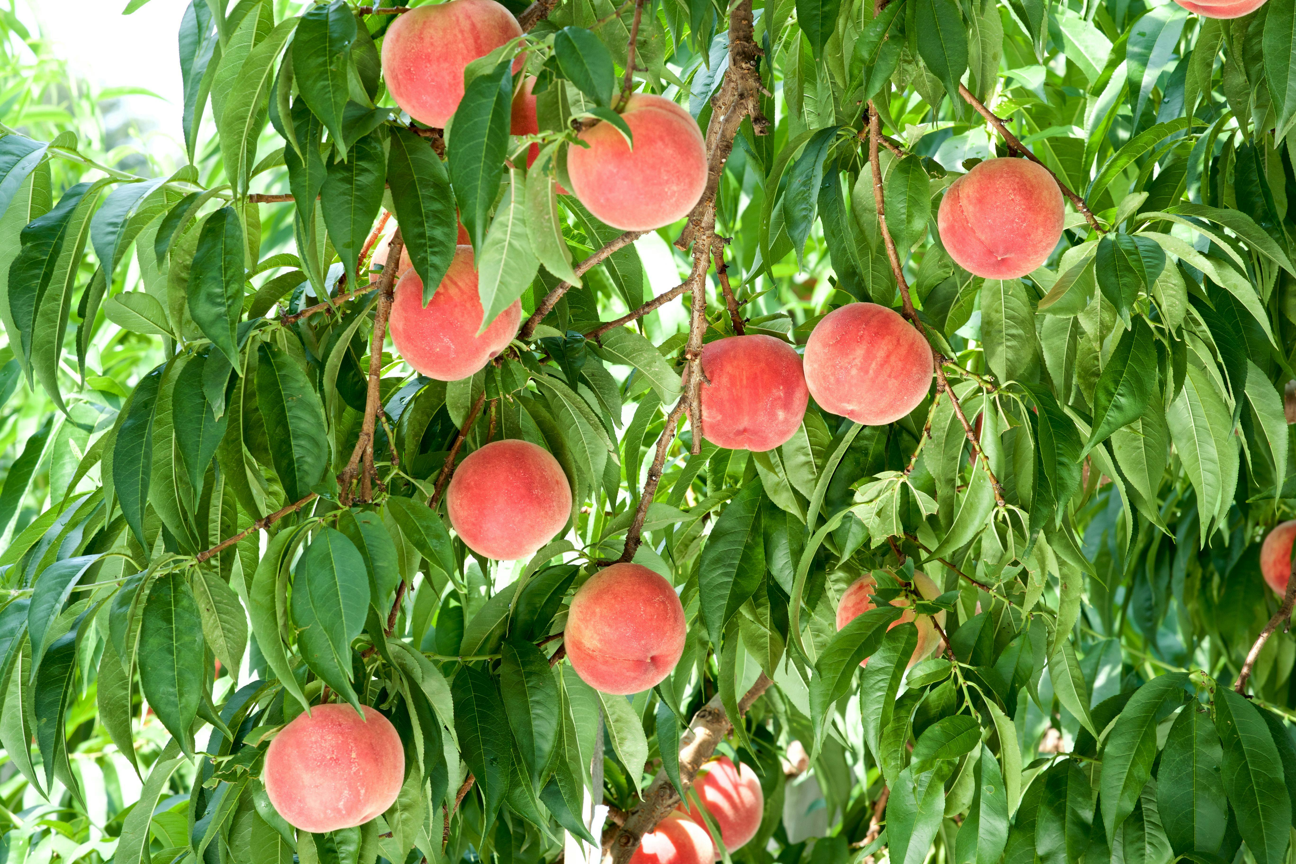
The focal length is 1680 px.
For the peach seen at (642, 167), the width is 3.1 inches.
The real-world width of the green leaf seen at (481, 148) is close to 1.2 inches.
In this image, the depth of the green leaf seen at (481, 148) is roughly 34.1 inches.
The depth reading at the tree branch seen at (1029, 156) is 43.9 inches.
